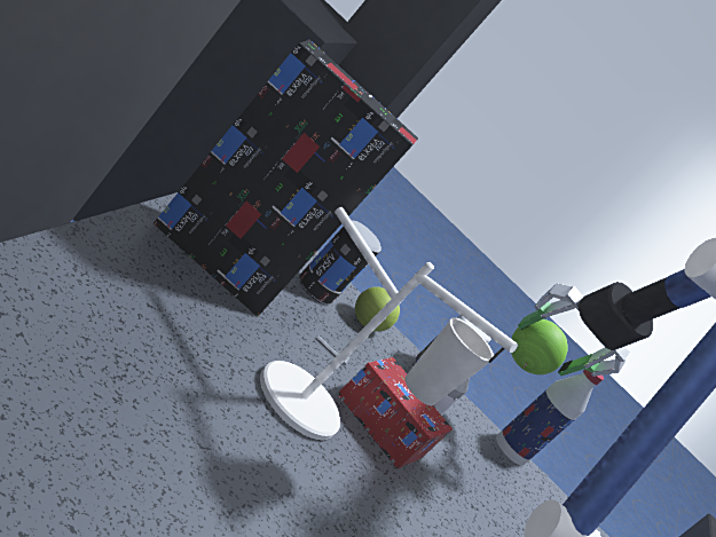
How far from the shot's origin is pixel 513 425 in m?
1.603

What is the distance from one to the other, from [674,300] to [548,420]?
13.83 inches

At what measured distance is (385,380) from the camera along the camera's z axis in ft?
4.390

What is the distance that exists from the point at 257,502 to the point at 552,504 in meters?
0.357

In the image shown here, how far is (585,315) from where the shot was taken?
4.581 ft

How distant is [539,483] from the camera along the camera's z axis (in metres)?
1.607

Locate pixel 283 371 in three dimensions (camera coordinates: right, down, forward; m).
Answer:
(-0.093, 0.129, 1.279)

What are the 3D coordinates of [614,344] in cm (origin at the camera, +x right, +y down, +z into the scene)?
(34.8, 10.3, 139.6)

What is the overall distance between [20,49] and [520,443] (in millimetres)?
925

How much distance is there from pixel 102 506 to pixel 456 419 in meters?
0.768

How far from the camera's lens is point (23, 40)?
3.958 feet

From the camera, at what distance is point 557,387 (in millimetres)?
1570

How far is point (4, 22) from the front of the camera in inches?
44.93

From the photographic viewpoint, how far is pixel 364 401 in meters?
1.346

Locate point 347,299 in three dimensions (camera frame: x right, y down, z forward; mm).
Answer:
(-16, 49, 1626)

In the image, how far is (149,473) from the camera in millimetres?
981

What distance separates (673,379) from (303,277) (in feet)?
1.920
